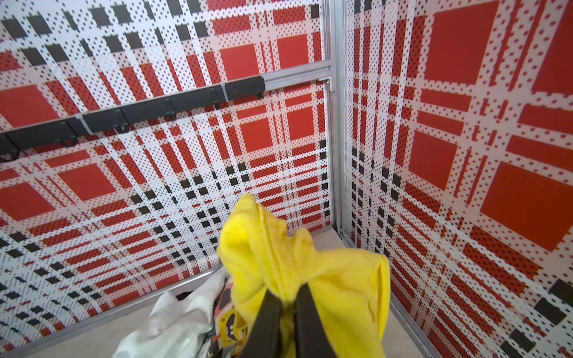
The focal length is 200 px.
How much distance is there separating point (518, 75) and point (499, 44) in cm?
3.5

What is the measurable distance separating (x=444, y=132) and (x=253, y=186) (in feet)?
1.411

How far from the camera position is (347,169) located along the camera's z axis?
22.32 inches

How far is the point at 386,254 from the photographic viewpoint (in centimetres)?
49.9

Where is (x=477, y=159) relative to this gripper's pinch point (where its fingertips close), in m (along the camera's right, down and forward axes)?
(0.232, -0.069, 0.153)

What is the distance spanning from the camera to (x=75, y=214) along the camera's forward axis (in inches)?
17.34

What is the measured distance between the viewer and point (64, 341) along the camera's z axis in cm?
51.7

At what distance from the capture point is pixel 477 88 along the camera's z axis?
0.227 m

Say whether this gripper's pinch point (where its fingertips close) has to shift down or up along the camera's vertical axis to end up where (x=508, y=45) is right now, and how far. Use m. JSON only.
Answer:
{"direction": "up", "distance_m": 0.168}

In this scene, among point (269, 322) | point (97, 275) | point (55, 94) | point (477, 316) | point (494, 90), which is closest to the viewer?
point (269, 322)

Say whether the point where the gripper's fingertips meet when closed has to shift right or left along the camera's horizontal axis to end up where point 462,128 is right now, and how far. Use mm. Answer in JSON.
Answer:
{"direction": "right", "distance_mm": 218}

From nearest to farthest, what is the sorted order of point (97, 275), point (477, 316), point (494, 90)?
point (494, 90) < point (477, 316) < point (97, 275)

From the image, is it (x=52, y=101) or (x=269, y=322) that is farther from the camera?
(x=52, y=101)

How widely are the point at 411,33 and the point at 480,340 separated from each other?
448 millimetres

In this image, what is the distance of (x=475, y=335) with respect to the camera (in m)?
0.321

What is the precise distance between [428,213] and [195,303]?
453mm

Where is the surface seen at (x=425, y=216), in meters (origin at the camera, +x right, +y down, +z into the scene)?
(0.234, 0.067, 0.350)

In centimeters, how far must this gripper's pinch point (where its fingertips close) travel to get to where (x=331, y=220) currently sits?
62.8

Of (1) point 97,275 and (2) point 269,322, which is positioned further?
(1) point 97,275

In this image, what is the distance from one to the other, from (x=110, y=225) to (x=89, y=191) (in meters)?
0.098

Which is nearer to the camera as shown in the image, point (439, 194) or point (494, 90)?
point (494, 90)

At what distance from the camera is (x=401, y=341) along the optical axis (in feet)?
1.308

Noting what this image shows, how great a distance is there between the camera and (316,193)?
2.077ft

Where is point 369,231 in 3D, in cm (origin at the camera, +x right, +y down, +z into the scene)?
(21.7, 14.6, 55.0)

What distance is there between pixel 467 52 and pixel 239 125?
0.397m

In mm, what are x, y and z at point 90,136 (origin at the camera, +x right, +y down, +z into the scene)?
(-381, -68, 382)

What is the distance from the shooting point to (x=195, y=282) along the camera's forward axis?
0.602 meters
